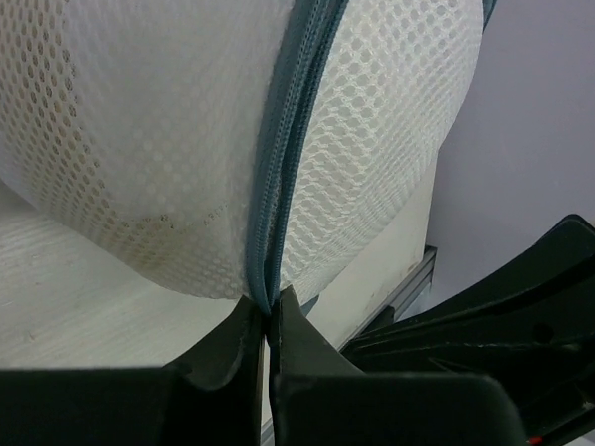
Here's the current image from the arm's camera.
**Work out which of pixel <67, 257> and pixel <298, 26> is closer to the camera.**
Pixel <298, 26>

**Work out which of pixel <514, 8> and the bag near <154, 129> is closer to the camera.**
The bag near <154, 129>

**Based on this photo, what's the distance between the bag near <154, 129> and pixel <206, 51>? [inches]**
~0.9 in

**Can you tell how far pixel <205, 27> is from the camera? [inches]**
~3.6 in

